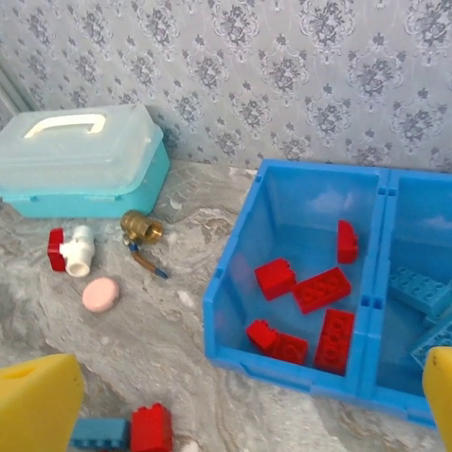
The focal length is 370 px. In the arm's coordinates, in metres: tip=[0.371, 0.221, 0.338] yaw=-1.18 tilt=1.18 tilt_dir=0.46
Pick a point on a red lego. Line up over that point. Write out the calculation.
Red lego: pixel (326, 288)
Going straight down, the gripper lands: below the image
Offset right in the image ~ 0.040 m
Offset up in the image ~ 0.205 m
Image right, in the arm's axes = (cos(yaw), sin(yaw)) = (cos(-1.18), sin(-1.18)) = (0.381, -0.925)
Image up, in the arm's axes = (-sin(yaw), cos(yaw)) = (0.925, 0.381)
Move = offset right * image right + offset up * image up = 0.040 * (0.381, -0.925) + 0.205 * (0.925, 0.381) = (0.205, 0.041) m
Goal = tip + move = (0.371, 0.221) + (0.205, 0.041) = (0.576, 0.262) m
Distance to move = sqrt(0.205**2 + 0.041**2) = 0.209 m
Lined up already (within 0.02 m)? 0.209 >= 0.02, so no
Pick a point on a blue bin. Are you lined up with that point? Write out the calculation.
Blue bin: pixel (297, 201)
Going straight down, the gripper lands: below the image
Offset right in the image ~ 0.020 m
Offset up in the image ~ 0.317 m
Image right, in the arm's axes = (cos(yaw), sin(yaw)) = (cos(-1.18), sin(-1.18)) = (0.381, -0.925)
Image up, in the arm's axes = (-sin(yaw), cos(yaw)) = (0.925, 0.381)
Move = offset right * image right + offset up * image up = 0.020 * (0.381, -0.925) + 0.317 * (0.925, 0.381) = (0.301, 0.102) m
Goal = tip + move = (0.371, 0.221) + (0.301, 0.102) = (0.672, 0.323) m
Distance to move = sqrt(0.301**2 + 0.102**2) = 0.318 m
Lined up (within 0.02 m)? 0.318 >= 0.02, so no
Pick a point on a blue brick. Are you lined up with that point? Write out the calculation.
Blue brick: pixel (414, 289)
Going straight down, the gripper lands: below the image
Offset right in the image ~ 0.131 m
Offset up in the image ~ 0.180 m
Image right, in the arm's axes = (cos(yaw), sin(yaw)) = (cos(-1.18), sin(-1.18)) = (0.381, -0.925)
Image up, in the arm's axes = (-sin(yaw), cos(yaw)) = (0.925, 0.381)
Move = offset right * image right + offset up * image up = 0.131 * (0.381, -0.925) + 0.180 * (0.925, 0.381) = (0.216, -0.053) m
Goal = tip + move = (0.371, 0.221) + (0.216, -0.053) = (0.587, 0.168) m
Distance to move = sqrt(0.216**2 + (-0.053)**2) = 0.222 m
Lined up (within 0.02 m)? 0.222 >= 0.02, so no
